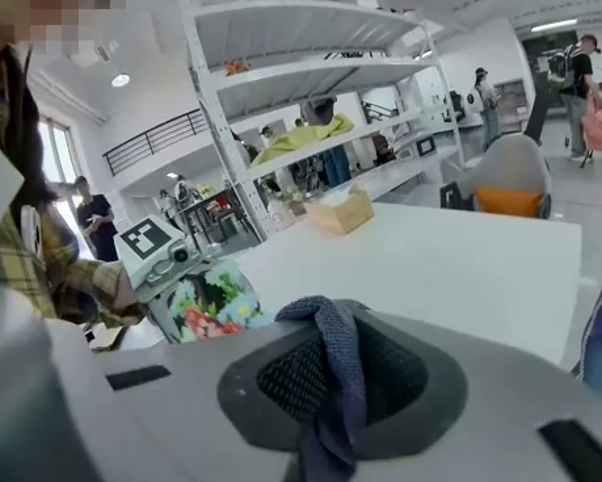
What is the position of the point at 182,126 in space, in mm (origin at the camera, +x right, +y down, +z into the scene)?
(-4183, -3658, 5833)

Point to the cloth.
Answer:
(333,390)

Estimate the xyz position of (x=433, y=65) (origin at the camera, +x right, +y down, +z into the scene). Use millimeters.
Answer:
(1116, -1581, 1092)

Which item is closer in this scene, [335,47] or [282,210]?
[282,210]

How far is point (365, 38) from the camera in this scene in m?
1.21

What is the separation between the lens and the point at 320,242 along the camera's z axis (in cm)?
55.6

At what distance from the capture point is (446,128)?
392.5 centimetres

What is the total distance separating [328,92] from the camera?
1.40 meters

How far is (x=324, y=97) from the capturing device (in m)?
1.46

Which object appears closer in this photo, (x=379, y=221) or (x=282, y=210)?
(x=379, y=221)

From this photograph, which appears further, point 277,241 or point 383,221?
point 277,241

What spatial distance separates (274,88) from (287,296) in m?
1.19

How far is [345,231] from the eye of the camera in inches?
20.30

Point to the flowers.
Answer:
(213, 302)

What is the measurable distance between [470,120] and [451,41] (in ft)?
7.06

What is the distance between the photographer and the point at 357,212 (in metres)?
0.52

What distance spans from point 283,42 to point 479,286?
5.936 feet

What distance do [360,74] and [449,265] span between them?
1.55 meters

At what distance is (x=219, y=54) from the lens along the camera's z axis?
3.234 feet
